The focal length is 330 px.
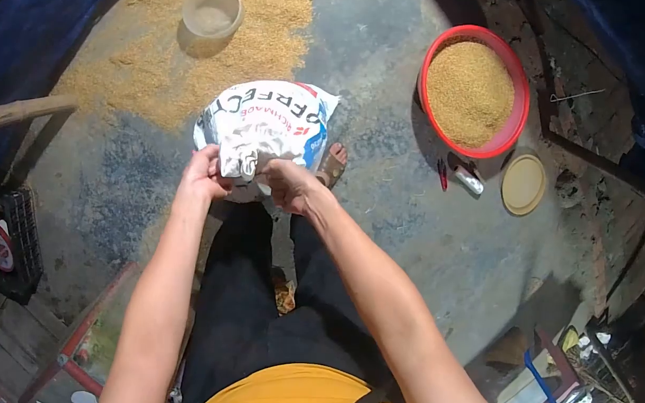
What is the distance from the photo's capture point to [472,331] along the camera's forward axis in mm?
1480

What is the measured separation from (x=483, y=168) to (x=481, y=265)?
0.46 m

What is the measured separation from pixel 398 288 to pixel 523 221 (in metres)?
1.32

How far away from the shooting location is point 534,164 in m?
1.22

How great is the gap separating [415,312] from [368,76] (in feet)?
2.98

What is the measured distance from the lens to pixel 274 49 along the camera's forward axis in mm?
954

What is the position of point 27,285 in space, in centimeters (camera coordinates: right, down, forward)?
(-135.1, 33.6, 99.7)

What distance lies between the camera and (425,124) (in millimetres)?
1135

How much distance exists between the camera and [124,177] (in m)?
1.04

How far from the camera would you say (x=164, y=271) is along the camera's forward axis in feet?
1.10

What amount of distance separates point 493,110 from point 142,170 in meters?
1.27

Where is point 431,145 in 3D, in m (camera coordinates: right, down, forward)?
(0.407, -0.216, 1.158)

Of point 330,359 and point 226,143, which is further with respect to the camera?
point 226,143

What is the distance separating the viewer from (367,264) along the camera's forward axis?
37.0cm

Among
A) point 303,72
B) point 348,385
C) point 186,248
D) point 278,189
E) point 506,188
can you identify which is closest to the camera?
point 348,385

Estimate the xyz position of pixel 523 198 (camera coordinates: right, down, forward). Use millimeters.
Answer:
(902, -45, 1262)

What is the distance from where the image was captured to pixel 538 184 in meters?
1.25

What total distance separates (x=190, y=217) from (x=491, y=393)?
231.8 cm

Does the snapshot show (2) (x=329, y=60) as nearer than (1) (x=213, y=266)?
No

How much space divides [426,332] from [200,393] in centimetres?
31.1

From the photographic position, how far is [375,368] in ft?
1.23

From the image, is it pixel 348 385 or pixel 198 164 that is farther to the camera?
pixel 198 164

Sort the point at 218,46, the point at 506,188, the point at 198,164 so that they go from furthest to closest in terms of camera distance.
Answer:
the point at 506,188 > the point at 218,46 > the point at 198,164
